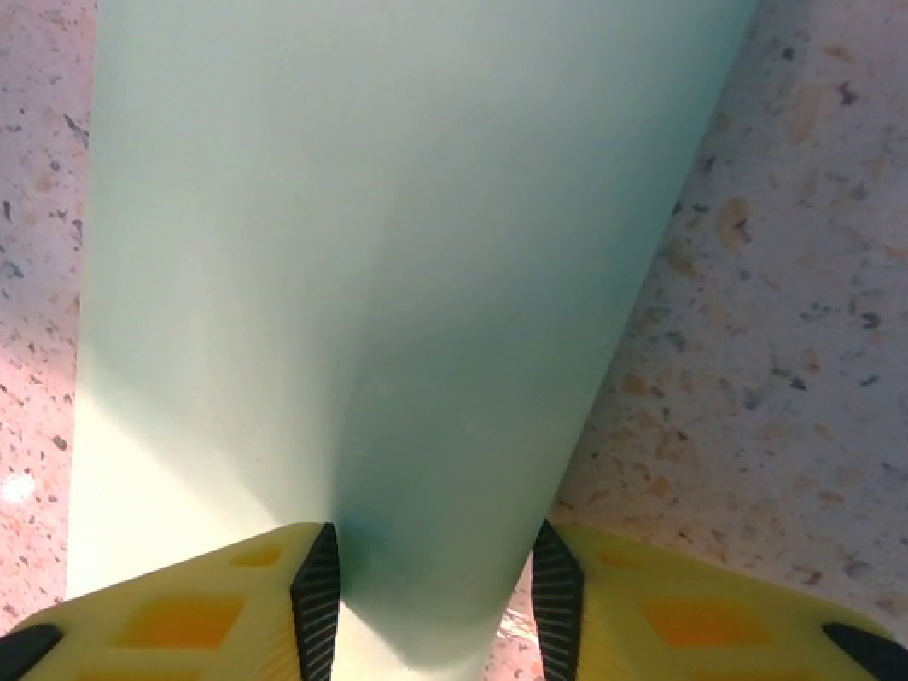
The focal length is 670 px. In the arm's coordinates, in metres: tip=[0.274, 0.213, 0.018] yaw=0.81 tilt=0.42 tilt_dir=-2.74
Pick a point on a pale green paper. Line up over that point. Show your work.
Pale green paper: at (398, 122)
Going straight down, the gripper lands at: (458, 519)
Gap right in the image ≈ -0.009 m
Gap up in the image ≈ 0.058 m
Image right, in the arm's axes = (cos(yaw), sin(yaw)) = (cos(0.81), sin(0.81)) = (0.689, 0.724)
Image up, in the arm's axes = (-sin(yaw), cos(yaw)) = (-0.724, 0.689)
Move = gap right × image right + gap up × image up = -0.009 × (0.689, 0.724) + 0.058 × (-0.724, 0.689) = (-0.048, 0.033) m
Goal = tip + move = (0.274, 0.213) + (-0.048, 0.033) = (0.226, 0.246) m
Length of the move = √((-0.048)² + 0.033²) = 0.058 m
Lined up already (within 0.02 m)? 0.058 ≥ 0.02, so no
